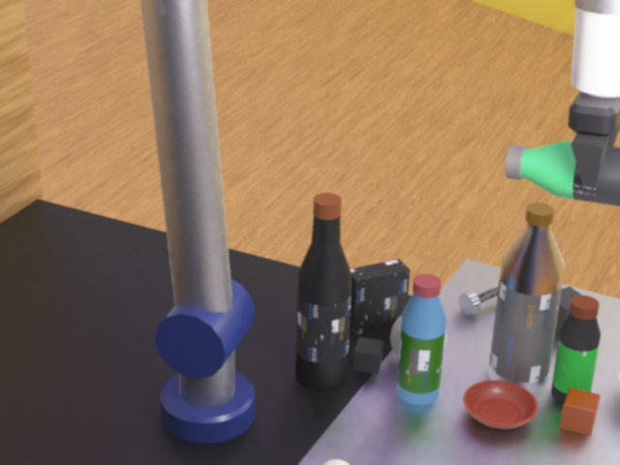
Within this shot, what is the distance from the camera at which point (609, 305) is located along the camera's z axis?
149.7cm

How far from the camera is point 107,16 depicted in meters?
5.35

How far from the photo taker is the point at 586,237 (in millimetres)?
3598

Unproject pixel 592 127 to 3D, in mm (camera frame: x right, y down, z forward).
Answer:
(226, -84, 929)

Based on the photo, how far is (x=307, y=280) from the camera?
4.130ft

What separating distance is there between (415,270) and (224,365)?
2.22 meters

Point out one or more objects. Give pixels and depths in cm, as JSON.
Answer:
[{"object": "bottle", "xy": [576, 348], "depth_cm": 127.1}, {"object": "cube", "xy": [579, 411], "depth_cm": 125.0}]

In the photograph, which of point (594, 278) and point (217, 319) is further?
point (594, 278)

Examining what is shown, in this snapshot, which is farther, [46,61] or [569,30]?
[569,30]

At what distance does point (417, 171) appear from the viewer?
398.3cm

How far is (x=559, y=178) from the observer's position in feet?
3.25

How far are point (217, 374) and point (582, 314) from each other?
0.40 meters

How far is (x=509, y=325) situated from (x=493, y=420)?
0.11 meters

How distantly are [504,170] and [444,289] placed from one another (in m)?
2.55

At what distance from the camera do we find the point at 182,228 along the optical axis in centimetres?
113.3

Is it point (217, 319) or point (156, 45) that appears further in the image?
point (217, 319)

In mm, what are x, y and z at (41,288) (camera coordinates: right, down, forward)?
(-348, 72, 1501)

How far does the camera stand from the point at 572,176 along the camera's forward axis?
3.236 feet
